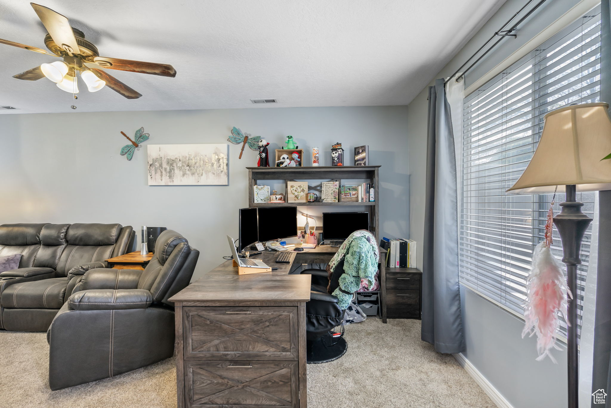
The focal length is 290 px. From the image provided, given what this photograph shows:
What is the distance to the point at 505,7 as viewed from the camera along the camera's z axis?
66.0 inches

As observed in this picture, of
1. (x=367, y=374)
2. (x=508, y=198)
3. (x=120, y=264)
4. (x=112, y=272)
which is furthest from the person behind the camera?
(x=120, y=264)

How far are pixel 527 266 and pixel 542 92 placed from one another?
88 cm

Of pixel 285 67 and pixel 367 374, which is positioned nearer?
pixel 367 374

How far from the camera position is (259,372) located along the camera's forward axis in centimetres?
154

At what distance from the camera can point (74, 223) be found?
3.76 metres

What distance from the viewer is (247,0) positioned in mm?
1644

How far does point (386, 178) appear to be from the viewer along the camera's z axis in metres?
3.49

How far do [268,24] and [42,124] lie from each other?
3.67 m

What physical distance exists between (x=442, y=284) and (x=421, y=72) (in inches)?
72.7

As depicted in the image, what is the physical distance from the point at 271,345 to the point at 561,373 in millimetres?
1352

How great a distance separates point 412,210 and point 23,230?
182 inches

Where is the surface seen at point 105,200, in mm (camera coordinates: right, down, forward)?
(-2603, -50, 3721)

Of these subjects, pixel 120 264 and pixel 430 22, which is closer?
pixel 430 22

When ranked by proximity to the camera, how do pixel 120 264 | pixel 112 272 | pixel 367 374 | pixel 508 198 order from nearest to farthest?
1. pixel 508 198
2. pixel 367 374
3. pixel 112 272
4. pixel 120 264

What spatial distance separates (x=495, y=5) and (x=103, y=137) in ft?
13.9

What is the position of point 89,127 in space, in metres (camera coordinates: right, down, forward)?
(-2.79, -0.99, 3.70)

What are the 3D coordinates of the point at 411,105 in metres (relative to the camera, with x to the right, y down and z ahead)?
(1.24, -1.16, 3.36)

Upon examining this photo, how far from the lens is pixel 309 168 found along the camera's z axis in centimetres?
319

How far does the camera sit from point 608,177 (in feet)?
2.53

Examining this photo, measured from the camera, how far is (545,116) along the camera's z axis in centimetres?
91

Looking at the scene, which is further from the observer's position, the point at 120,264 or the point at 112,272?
the point at 120,264

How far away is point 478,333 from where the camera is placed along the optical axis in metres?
1.98
